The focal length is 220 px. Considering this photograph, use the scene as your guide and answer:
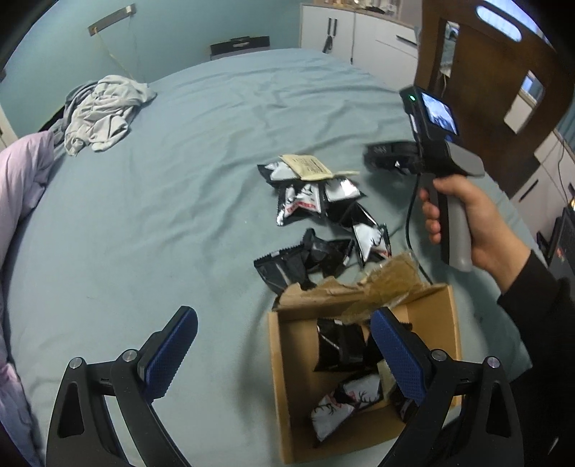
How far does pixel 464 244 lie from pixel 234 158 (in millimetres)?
331

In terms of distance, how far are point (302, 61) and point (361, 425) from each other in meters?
0.901

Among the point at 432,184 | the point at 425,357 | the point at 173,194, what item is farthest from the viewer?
the point at 173,194

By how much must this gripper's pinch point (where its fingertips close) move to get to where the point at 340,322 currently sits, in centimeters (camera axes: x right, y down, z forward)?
(5.5, 4.2, 7.8)

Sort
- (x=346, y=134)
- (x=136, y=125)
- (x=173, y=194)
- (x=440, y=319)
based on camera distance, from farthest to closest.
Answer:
(x=136, y=125)
(x=346, y=134)
(x=173, y=194)
(x=440, y=319)

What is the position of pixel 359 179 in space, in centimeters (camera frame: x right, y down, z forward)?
(11.3, -9.9, 31.3)

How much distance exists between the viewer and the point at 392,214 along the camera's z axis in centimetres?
28.6

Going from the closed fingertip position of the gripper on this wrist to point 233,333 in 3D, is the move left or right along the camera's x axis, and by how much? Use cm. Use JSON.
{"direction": "left", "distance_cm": 5.4}

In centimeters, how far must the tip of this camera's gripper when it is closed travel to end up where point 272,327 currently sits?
3.1

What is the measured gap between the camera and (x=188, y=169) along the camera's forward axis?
0.315 m

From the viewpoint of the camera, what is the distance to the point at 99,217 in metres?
0.275

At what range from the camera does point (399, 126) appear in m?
0.392

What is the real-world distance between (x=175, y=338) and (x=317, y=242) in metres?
0.183

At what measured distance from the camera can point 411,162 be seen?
0.197 metres

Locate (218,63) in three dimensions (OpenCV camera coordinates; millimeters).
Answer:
(-238, -648, 564)

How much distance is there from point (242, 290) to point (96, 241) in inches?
10.08

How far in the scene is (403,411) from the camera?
153 millimetres

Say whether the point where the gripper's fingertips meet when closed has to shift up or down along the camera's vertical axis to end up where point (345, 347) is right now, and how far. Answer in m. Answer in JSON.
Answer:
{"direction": "down", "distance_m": 0.063}

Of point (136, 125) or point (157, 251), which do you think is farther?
point (136, 125)

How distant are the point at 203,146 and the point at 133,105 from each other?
1.107 feet

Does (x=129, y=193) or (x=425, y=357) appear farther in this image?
(x=129, y=193)

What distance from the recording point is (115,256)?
0.247m

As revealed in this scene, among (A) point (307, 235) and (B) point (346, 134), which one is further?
(B) point (346, 134)

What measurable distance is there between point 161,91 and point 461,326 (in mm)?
892

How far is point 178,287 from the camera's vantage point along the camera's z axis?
234 millimetres

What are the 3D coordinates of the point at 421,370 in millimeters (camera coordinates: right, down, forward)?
(49, 45, 59)

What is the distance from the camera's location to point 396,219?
0.282 m
